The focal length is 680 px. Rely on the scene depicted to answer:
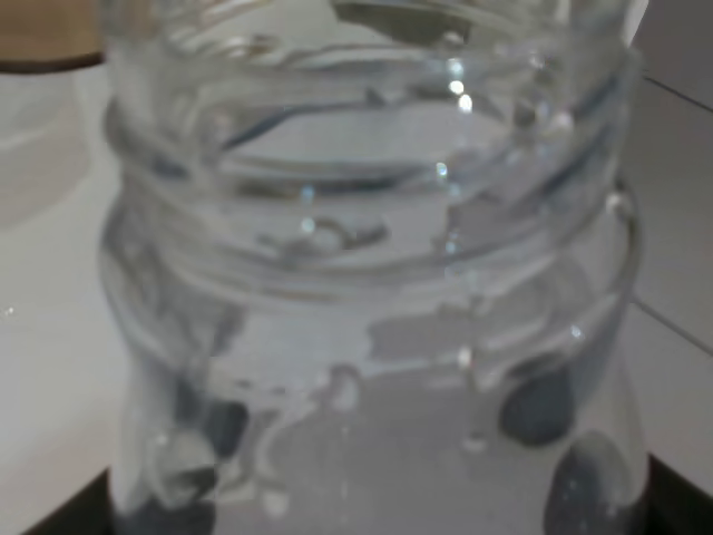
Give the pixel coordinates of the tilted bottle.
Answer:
(368, 336)

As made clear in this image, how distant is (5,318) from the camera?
0.27 metres
